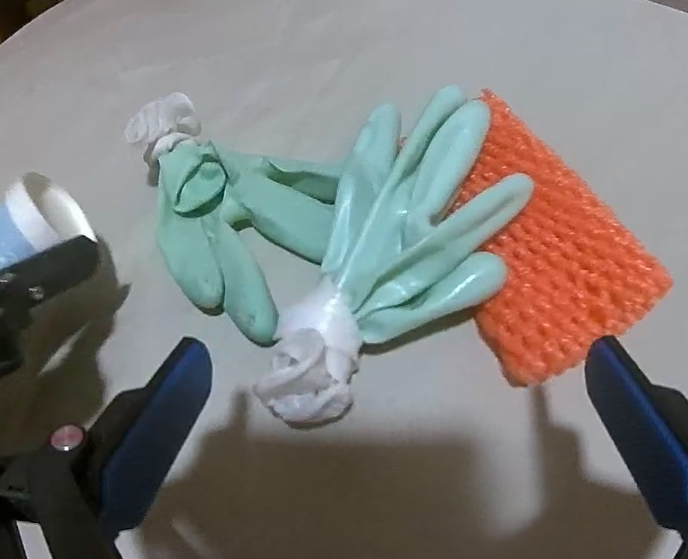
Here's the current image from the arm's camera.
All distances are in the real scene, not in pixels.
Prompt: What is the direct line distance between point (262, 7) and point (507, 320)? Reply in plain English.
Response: Measured in 3D, the distance from point (262, 7) to point (507, 320) is 406mm.

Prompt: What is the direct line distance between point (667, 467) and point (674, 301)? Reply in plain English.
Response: Measured in 3D, the distance from point (667, 467) to point (674, 301) is 116mm.

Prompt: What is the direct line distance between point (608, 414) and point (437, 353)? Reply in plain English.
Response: Measured in 3D, the distance from point (608, 414) to point (437, 353) is 78mm.

